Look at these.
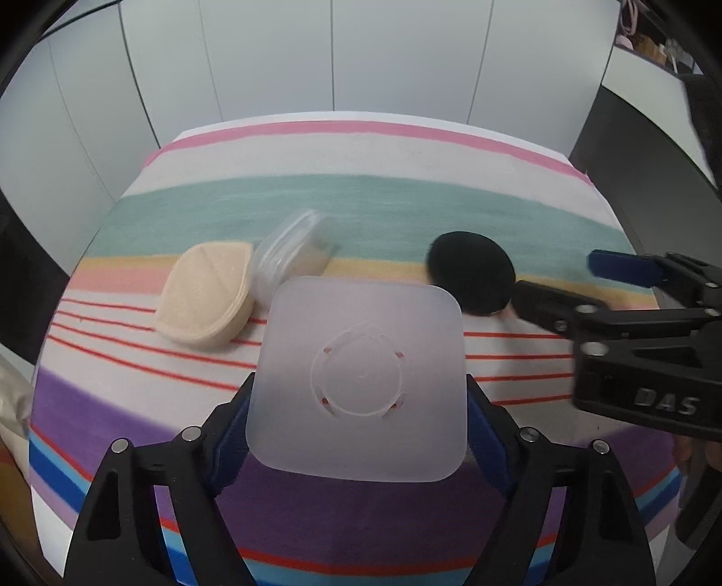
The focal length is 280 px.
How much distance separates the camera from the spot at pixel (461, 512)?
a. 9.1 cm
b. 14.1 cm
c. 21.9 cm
a.
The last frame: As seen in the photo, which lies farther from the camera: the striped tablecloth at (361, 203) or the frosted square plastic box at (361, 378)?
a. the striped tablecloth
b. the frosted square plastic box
a.
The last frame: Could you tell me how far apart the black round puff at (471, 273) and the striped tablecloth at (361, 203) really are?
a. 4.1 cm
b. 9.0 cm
b.
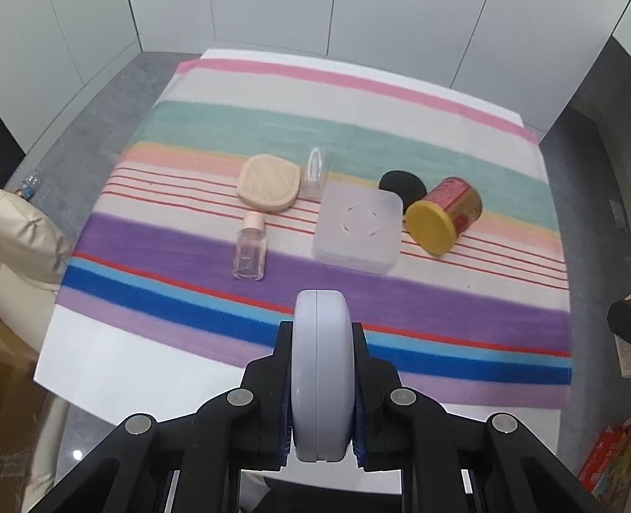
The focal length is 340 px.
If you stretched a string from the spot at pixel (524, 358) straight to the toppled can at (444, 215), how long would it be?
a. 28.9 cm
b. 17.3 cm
b.
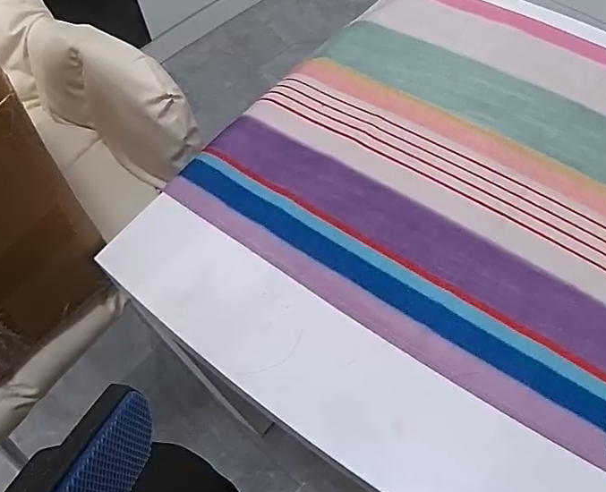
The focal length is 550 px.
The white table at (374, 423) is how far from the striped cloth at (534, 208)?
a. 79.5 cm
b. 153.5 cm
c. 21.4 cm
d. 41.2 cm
c.
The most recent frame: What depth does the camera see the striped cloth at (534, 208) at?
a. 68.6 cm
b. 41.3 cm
b.
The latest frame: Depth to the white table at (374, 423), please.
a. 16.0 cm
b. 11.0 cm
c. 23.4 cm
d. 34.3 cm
d.
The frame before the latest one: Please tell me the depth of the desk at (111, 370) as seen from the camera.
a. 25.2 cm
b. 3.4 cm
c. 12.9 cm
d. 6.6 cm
a.
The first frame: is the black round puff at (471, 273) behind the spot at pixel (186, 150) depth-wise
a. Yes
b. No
b.
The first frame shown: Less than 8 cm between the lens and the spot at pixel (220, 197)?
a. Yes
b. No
b.
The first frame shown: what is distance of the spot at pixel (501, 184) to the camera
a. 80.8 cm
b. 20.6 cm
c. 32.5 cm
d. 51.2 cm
b.
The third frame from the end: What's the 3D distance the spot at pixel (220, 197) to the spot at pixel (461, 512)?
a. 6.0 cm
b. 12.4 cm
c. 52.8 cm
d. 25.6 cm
d.
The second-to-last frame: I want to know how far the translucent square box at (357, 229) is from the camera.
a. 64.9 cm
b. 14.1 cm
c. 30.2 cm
c.
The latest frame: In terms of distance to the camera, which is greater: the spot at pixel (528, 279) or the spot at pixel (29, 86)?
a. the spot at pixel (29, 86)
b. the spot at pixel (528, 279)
a.
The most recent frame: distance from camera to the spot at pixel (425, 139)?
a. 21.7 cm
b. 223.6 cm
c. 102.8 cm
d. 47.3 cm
d.
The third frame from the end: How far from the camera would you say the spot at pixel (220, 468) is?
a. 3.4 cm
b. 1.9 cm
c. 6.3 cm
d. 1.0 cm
c.
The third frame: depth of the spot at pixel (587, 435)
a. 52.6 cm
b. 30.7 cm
b.
